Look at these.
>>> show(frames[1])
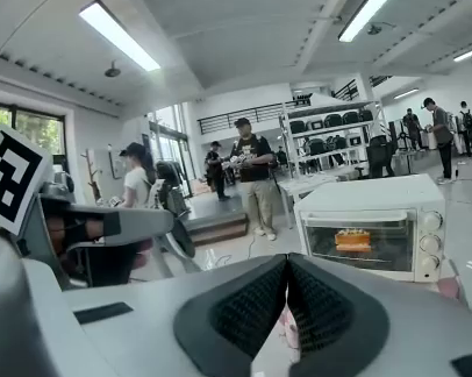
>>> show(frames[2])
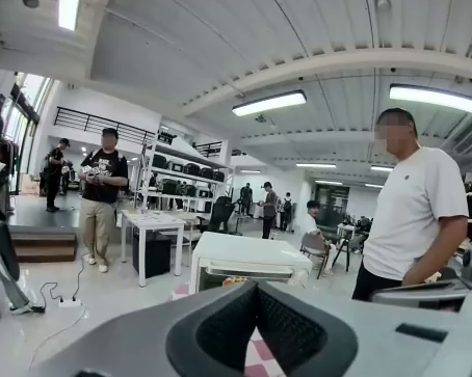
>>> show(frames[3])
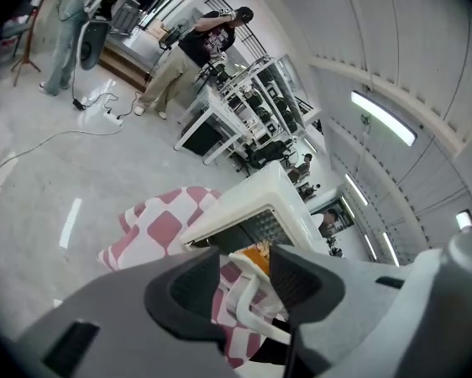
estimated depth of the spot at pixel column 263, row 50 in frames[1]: 2.32 m
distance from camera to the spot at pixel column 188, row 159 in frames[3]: 1.66 m
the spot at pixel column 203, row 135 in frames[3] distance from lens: 1.64 m
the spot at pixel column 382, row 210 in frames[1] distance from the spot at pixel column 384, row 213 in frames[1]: 0.01 m
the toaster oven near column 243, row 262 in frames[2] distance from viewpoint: 0.46 m
